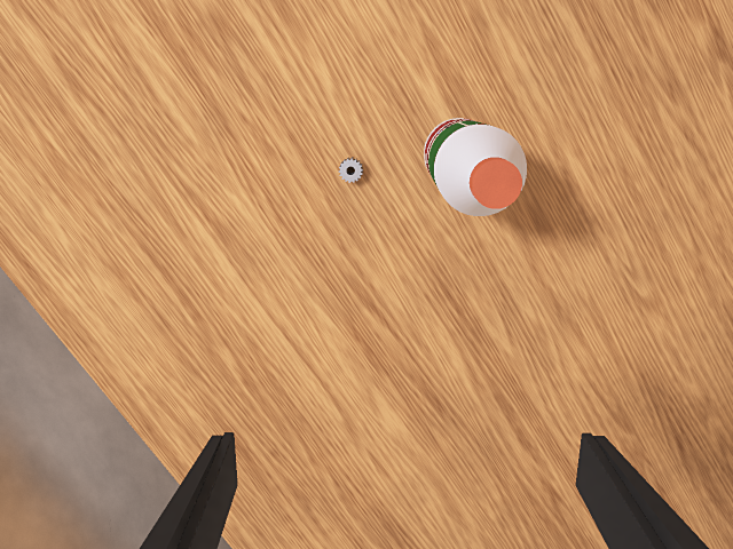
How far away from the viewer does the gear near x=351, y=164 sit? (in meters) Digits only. 0.545
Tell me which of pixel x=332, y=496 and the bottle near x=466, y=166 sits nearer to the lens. bottle near x=466, y=166
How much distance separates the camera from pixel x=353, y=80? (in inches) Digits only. 21.3
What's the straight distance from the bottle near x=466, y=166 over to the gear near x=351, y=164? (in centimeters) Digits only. 17.5
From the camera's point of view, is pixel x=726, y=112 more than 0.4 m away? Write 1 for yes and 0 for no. 1
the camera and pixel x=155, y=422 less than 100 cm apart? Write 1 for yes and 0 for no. 1
